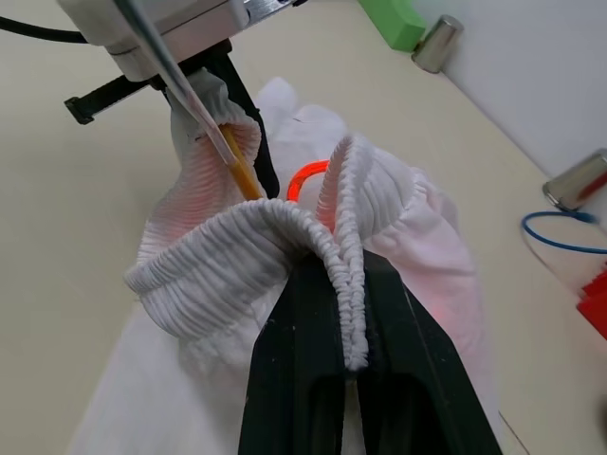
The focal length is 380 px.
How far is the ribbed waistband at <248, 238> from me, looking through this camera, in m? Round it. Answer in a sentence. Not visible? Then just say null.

I'd say 0.08 m.

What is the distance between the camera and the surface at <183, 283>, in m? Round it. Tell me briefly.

Roughly 0.09 m from the viewpoint.

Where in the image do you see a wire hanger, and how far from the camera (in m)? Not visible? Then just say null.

null

